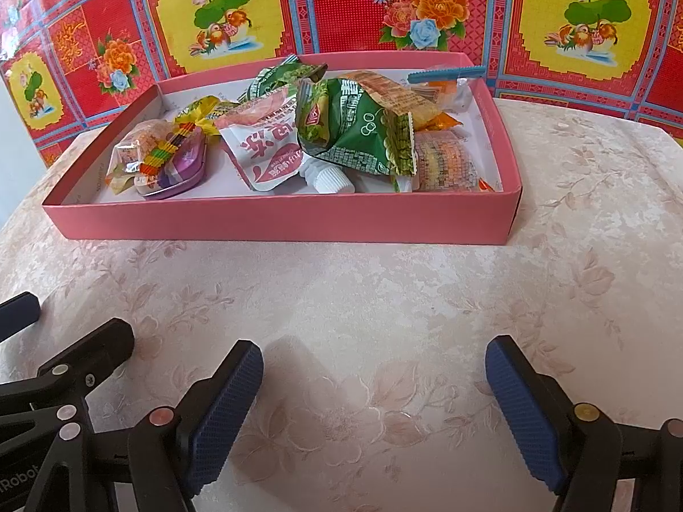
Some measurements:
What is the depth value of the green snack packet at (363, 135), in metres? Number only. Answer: 0.147
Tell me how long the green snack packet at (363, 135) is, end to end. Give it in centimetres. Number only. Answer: 5.4
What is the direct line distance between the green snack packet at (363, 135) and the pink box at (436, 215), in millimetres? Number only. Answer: 47
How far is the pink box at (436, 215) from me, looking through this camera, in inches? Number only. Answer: 5.5
